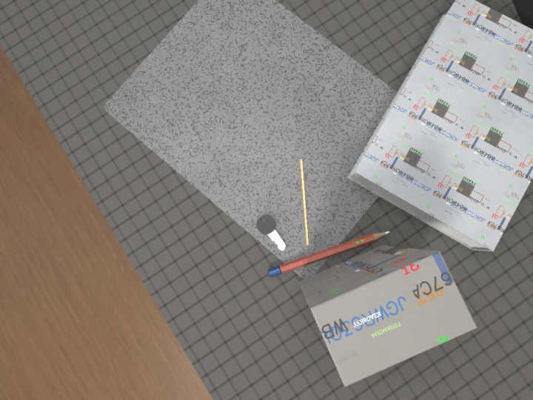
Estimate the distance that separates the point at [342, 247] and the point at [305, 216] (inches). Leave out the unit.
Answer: 1.8
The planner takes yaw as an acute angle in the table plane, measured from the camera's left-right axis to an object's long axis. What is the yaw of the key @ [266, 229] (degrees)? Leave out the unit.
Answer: 56
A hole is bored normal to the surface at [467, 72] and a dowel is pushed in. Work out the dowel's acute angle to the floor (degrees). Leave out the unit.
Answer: 90
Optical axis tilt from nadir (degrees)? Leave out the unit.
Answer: 6
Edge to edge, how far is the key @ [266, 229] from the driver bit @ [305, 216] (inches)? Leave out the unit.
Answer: 0.8
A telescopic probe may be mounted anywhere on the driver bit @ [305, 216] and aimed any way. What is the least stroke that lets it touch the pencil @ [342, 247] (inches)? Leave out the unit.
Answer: 0.4
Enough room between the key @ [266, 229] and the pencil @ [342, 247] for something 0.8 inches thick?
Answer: No
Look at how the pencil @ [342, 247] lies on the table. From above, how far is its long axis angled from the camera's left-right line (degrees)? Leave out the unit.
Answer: 19
